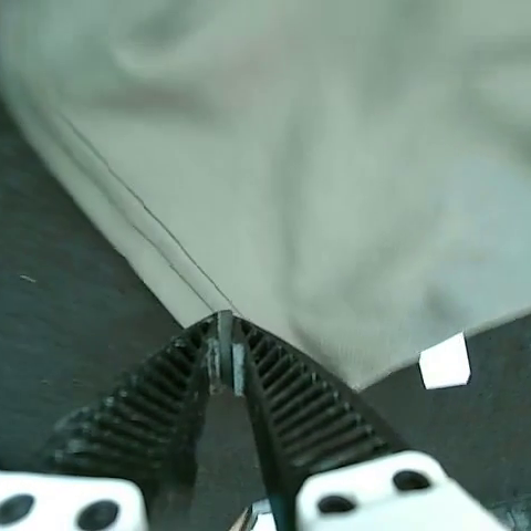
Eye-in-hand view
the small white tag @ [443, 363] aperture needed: 1.9 cm
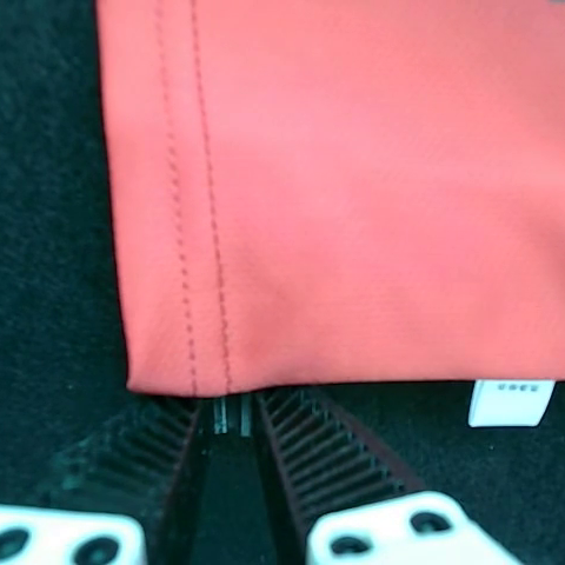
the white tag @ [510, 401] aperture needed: 1.7 cm
